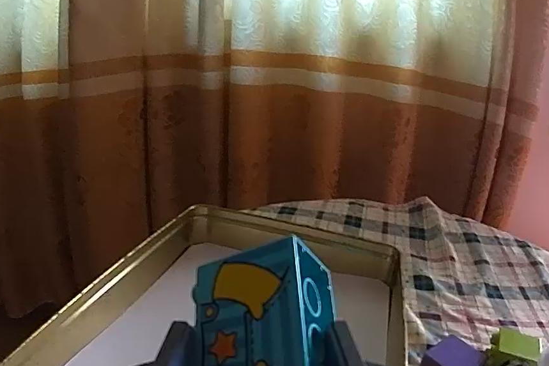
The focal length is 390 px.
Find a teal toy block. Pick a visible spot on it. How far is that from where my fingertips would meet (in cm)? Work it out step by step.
Where the fingertips would meet: pixel (257, 335), depth ≈ 13.1 cm
Teal toy block: pixel (262, 352), depth ≈ 10.6 cm
Forward = object depth − fingertip depth = 10.6 − 13.1 = -2.5 cm
Right of the fingertips ≈ 0.2 cm
Down from the fingertips ≈ -0.1 cm
Total distance = √(forward² + right² + down²) = √((-2.5)² + 0.2² + (-0.1)²) = 2.5 cm
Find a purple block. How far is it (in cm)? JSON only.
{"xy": [451, 364], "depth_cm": 24.0}
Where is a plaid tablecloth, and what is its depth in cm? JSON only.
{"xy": [480, 262], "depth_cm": 39.8}
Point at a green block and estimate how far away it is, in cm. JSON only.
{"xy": [515, 349], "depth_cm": 23.4}
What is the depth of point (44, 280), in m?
1.007
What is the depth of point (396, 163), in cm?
71.9
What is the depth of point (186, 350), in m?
0.106
